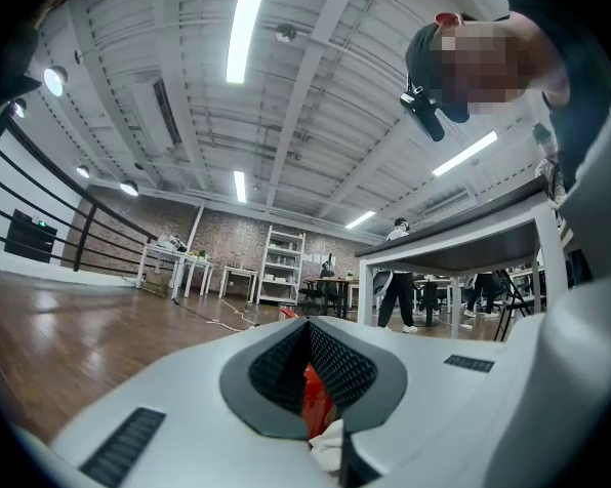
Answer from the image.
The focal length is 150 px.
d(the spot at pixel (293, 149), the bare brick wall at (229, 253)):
3.3 m
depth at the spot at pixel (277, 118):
2.1 m
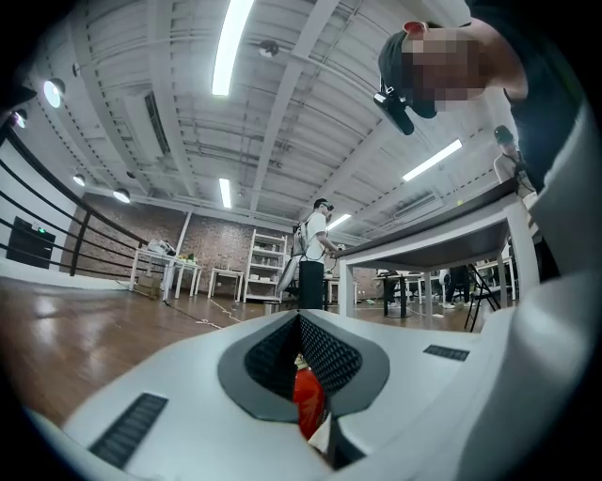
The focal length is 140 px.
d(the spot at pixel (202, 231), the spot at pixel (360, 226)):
5.7 m
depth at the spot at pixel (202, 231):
4.0 m
